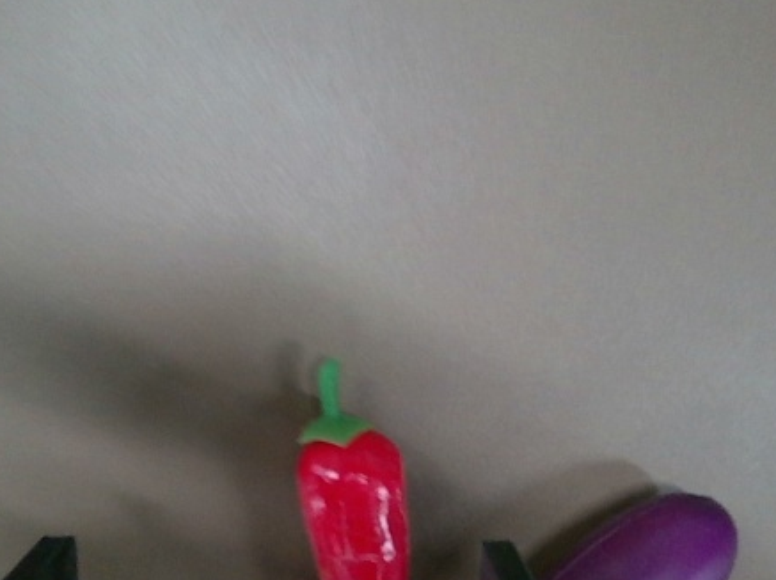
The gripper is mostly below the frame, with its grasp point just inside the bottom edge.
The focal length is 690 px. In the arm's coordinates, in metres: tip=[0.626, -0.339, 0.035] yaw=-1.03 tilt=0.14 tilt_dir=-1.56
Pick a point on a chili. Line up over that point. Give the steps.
Chili: pixel (356, 564)
Where the gripper would land: (271, 474)
Error right in the picture ~ 0.021 m
Error up in the picture ~ -0.016 m
Picture right, in the arm's axes = (cos(yaw), sin(yaw)) = (cos(-1.03), sin(-1.03)) = (0.515, -0.857)
Picture up, in the arm's axes = (-sin(yaw), cos(yaw)) = (0.857, 0.515)
Move = error right * picture right + error up * picture up = 0.021 * (0.515, -0.857) + (-0.016) * (0.857, 0.515) = (-0.003, -0.026) m
New position = tip + move = (0.626, -0.339) + (-0.003, -0.026) = (0.623, -0.365) m
Distance to move = sqrt((-0.003)**2 + (-0.026)**2) = 0.026 m
Lined up before moving (within 0.02 m)? 0.026 >= 0.02, so no
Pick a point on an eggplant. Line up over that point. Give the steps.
Eggplant: pixel (638, 579)
Where the gripper would land: (271, 474)
Error right in the picture ~ 0.103 m
Error up in the picture ~ -0.025 m
Picture right, in the arm's axes = (cos(yaw), sin(yaw)) = (cos(-1.03), sin(-1.03)) = (0.515, -0.857)
Picture up, in the arm's axes = (-sin(yaw), cos(yaw)) = (0.857, 0.515)
Move = error right * picture right + error up * picture up = 0.103 * (0.515, -0.857) + (-0.025) * (0.857, 0.515) = (0.032, -0.101) m
New position = tip + move = (0.626, -0.339) + (0.032, -0.101) = (0.658, -0.440) m
Distance to move = sqrt(0.032**2 + (-0.101)**2) = 0.106 m
Lined up before moving (within 0.02 m)? 0.106 >= 0.02, so no
